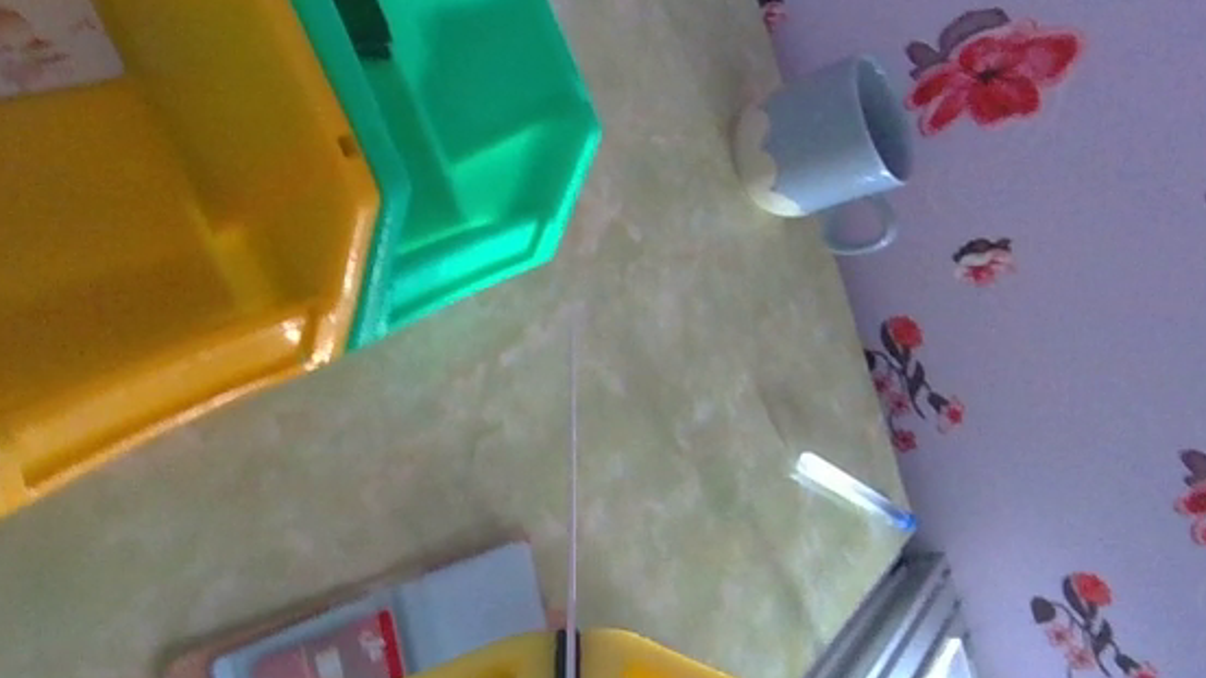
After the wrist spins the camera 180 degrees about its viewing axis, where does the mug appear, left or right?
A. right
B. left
B

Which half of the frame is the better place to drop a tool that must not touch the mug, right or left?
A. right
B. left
B

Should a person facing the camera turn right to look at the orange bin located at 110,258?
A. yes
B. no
A

